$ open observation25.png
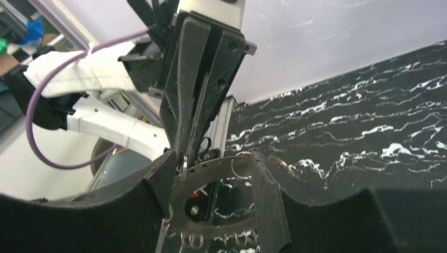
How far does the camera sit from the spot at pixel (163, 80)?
Approx. 0.234 metres
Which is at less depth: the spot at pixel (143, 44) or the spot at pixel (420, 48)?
The spot at pixel (143, 44)
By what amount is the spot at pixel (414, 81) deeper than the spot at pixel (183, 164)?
Approx. 0.277 metres
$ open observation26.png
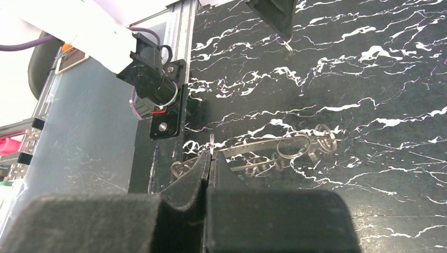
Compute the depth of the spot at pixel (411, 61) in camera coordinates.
Approx. 0.343 metres
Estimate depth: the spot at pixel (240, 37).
Approx. 0.503 metres
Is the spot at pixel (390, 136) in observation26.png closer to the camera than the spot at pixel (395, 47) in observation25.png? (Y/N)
Y
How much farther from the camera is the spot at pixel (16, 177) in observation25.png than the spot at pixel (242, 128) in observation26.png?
0.575 metres
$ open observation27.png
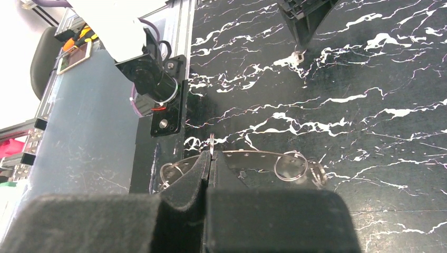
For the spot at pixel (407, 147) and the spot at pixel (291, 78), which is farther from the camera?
The spot at pixel (291, 78)
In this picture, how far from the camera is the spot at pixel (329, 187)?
Approx. 0.307 metres
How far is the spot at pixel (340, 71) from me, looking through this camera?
Approx. 0.362 metres
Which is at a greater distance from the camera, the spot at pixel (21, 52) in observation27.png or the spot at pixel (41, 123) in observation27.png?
The spot at pixel (21, 52) in observation27.png
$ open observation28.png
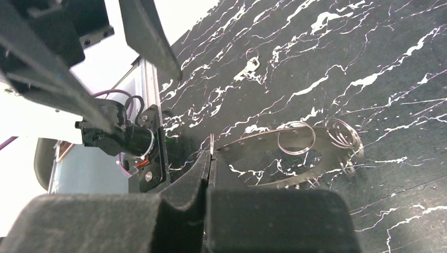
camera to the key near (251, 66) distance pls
Approx. 0.394 metres
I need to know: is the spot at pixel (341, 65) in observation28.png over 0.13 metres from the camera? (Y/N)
Y
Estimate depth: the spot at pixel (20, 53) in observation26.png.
Approx. 0.804 metres
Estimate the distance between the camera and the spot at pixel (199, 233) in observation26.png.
Approx. 0.061 metres
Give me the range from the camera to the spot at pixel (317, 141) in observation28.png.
Approx. 0.283 metres
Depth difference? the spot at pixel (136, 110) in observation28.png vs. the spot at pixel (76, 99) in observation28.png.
Approx. 0.428 metres
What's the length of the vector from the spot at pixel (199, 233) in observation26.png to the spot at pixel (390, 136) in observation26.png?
Approx. 0.349 metres
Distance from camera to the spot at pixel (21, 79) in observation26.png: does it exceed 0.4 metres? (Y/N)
Y
